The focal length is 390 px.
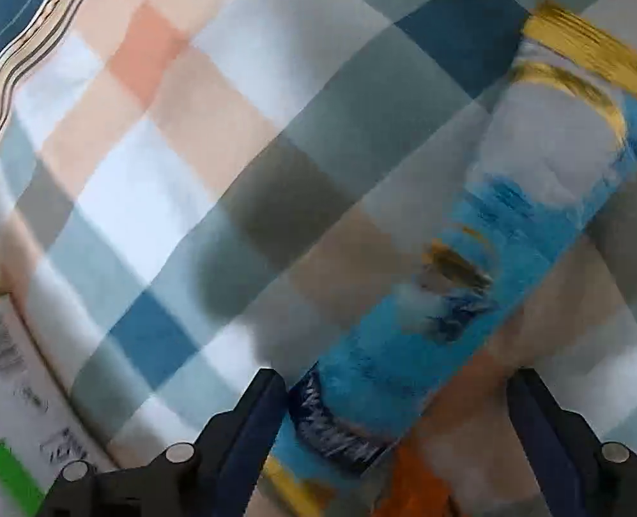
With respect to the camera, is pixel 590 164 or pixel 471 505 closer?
pixel 590 164

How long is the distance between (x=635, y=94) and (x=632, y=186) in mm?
24

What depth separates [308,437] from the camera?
101 millimetres

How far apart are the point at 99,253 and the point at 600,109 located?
0.460ft

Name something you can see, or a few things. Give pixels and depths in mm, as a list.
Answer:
- plaid bedding (238, 103): 91 mm

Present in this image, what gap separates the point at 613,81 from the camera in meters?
0.057

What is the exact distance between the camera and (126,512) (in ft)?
0.207

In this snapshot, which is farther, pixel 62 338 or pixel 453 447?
pixel 62 338

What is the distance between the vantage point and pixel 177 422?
117 mm

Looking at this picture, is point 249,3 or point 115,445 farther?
point 115,445

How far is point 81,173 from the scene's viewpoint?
10.9cm

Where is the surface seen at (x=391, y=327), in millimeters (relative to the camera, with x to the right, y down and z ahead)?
(16, 15, 86)

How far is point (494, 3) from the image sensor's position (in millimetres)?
69

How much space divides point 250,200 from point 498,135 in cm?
5.9

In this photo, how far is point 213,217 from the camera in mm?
99

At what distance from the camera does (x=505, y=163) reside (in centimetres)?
7.1

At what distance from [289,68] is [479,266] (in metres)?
0.063

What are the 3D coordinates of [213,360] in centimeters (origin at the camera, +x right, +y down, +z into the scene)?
(-3.1, 2.9, 10.8)
